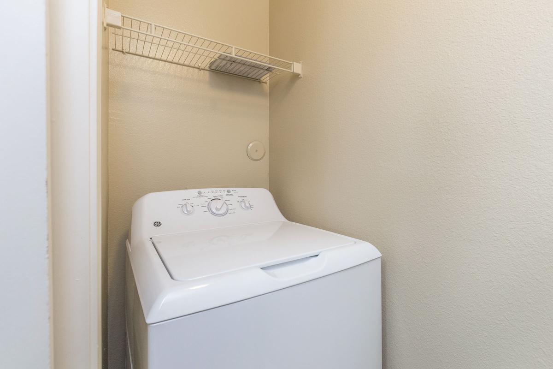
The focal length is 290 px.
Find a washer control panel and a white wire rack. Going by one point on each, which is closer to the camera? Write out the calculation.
Washer control panel: at (201, 210), depth ≈ 103.9 cm
White wire rack: at (191, 49), depth ≈ 121.3 cm
Comparison: 103.9 < 121.3
Closer to the camera: washer control panel
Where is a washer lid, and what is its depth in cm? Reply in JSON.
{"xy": [241, 247], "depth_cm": 80.6}
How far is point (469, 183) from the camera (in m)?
0.696
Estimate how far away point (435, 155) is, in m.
0.759
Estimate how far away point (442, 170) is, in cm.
74.5
